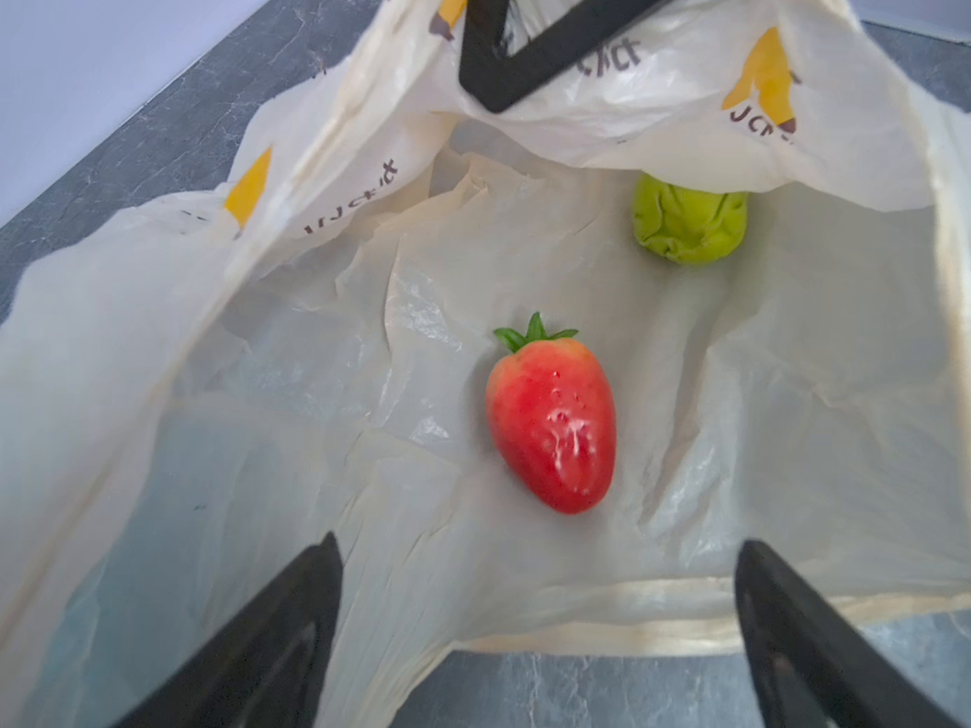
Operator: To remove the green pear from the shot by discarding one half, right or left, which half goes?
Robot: right
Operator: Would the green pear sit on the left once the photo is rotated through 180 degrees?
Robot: yes
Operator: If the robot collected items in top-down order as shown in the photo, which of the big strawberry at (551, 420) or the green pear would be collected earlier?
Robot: the green pear
